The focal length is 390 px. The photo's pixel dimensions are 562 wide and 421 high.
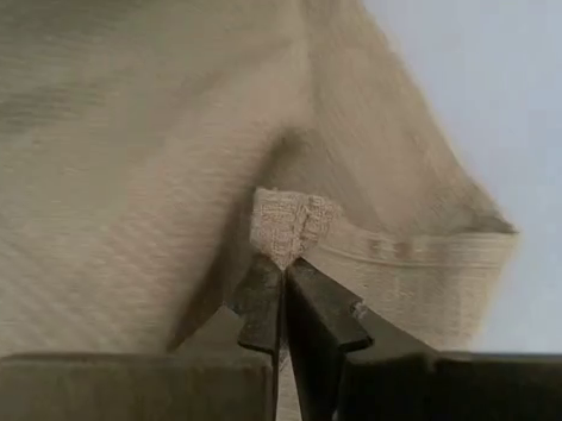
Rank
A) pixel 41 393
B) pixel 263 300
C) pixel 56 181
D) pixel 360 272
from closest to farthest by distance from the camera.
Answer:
pixel 41 393 → pixel 263 300 → pixel 56 181 → pixel 360 272

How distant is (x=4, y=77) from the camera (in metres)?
0.106

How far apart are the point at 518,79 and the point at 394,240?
0.091 meters

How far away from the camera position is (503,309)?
169mm

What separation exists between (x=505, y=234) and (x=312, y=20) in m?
0.109

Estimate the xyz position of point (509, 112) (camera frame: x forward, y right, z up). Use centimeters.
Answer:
(17.0, 9.5, 4.1)

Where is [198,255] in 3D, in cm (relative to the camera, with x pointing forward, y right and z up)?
(11.1, -2.4, -1.3)

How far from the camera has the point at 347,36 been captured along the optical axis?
15.0 cm

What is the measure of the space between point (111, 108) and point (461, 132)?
0.135 metres

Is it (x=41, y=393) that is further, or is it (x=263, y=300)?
(x=263, y=300)

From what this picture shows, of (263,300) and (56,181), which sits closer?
(263,300)

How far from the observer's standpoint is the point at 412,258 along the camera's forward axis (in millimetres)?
147

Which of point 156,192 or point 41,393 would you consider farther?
point 156,192

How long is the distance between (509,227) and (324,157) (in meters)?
0.078

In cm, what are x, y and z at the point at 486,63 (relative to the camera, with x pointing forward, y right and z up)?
(16.7, 8.5, 6.1)

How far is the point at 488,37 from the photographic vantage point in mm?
168

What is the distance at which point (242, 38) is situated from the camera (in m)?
0.132

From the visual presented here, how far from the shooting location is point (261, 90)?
128mm

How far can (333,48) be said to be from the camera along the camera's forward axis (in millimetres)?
147

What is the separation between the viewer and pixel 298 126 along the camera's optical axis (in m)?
0.135

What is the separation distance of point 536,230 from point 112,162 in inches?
6.72

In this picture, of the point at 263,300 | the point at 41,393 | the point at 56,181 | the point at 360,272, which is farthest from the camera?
the point at 360,272

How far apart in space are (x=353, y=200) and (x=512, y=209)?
0.075m
